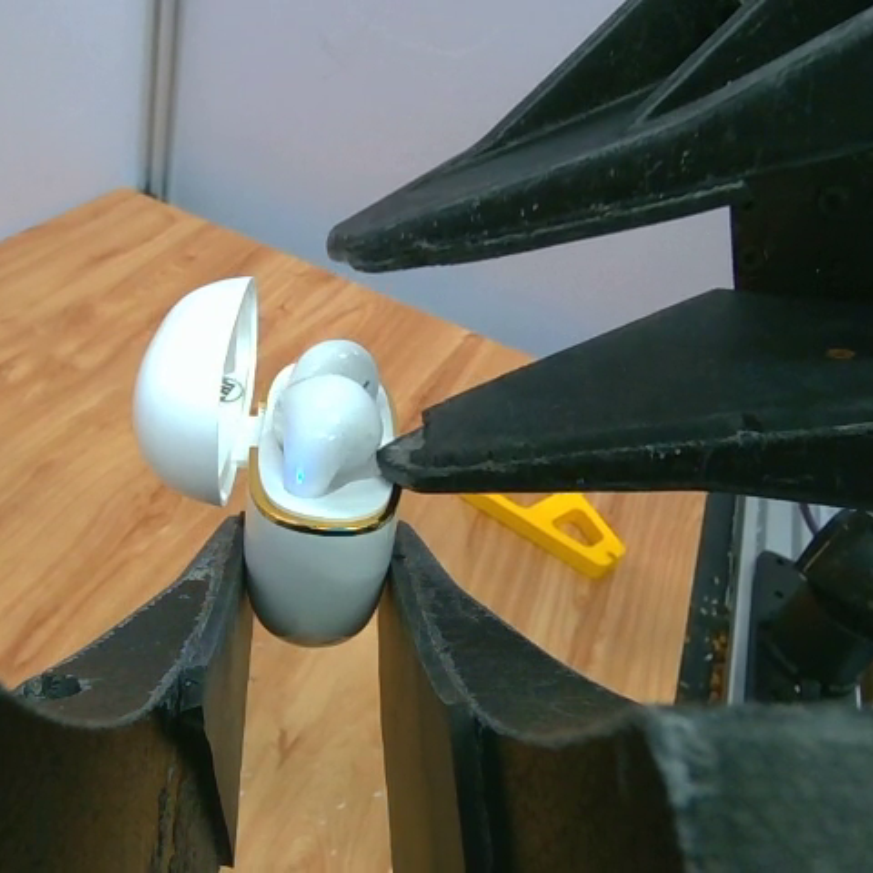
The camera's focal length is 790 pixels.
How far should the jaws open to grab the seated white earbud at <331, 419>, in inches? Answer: ~0.5 inches
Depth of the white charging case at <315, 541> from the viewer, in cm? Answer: ~10.6 centimeters
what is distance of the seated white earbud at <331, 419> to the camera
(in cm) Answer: ~10.9 centimeters
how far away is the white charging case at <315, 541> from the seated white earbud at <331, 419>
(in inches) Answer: ~0.7 inches
